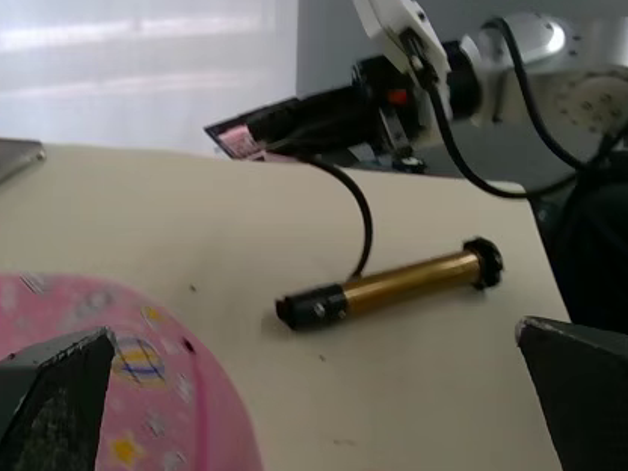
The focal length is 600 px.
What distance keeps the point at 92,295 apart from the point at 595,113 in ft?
1.097

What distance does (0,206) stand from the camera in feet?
2.123

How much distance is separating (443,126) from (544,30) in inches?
3.63

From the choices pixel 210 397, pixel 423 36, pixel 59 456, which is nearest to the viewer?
pixel 59 456

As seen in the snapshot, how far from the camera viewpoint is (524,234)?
0.588 meters

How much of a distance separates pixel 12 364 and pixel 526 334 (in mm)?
82

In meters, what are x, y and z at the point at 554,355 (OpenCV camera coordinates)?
(0.037, 0.019, 0.095)

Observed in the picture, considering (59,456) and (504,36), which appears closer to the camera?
(59,456)

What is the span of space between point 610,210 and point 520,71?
0.585 m

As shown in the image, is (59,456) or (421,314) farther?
(421,314)

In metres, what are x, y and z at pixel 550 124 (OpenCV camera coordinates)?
(0.153, -0.072, 0.412)

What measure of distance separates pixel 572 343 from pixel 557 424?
14mm

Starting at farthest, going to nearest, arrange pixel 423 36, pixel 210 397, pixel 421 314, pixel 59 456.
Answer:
pixel 421 314, pixel 423 36, pixel 210 397, pixel 59 456

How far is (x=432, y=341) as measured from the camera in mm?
431

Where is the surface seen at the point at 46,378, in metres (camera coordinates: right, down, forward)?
(-0.033, 0.018, 0.071)

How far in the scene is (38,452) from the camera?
0.219 ft

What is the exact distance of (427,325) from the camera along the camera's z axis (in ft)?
1.478

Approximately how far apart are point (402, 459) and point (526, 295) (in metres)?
0.207

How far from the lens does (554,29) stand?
397 mm

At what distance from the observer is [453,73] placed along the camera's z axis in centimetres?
38.4

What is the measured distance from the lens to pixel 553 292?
19.07 inches

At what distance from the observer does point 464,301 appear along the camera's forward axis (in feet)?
1.567

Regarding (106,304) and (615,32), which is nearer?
(106,304)
